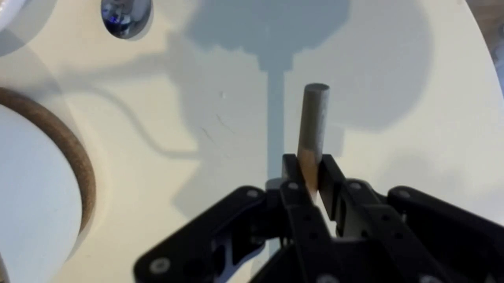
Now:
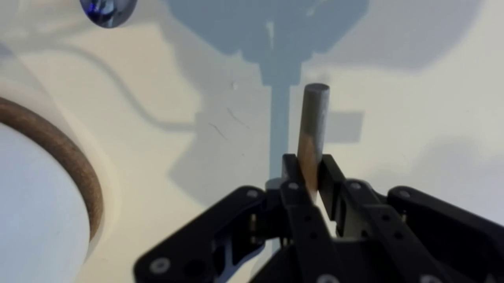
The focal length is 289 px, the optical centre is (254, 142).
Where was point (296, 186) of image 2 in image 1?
on the gripper
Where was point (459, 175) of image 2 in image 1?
[424, 190]
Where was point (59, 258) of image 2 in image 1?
[53, 234]
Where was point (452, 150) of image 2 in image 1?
[415, 166]
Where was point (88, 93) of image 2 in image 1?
[97, 93]
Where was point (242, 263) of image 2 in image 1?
on the gripper
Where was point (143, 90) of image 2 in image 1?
[146, 94]
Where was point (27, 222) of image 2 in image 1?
[31, 194]
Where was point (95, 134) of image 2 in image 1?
[98, 131]
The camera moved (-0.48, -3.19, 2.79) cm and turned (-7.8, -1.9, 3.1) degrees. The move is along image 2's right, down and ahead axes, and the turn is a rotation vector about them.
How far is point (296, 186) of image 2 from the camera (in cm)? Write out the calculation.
Same point in image 1: it moves with the camera, so can't triangulate
Estimated depth ≈ 12.7 cm
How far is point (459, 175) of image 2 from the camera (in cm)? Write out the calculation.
Same point in image 1: (424, 190)
Lens distortion: small
Without the rotation = (424, 190) rotated by (7.8, 1.9, -3.1) degrees = (436, 141)
Disparity in y = 141 - 175 = -34 px
Pixels from centre = 141 - 142 = -1 px
Depth = (focal length · move down - pixels from centre · move ahead) / disparity = (289 · (-3.19) - (-1) · 2.79) / (-34) = (-921.91 - (-2.79)) / (-34) = -919.12 / (-34) = 27.0 cm
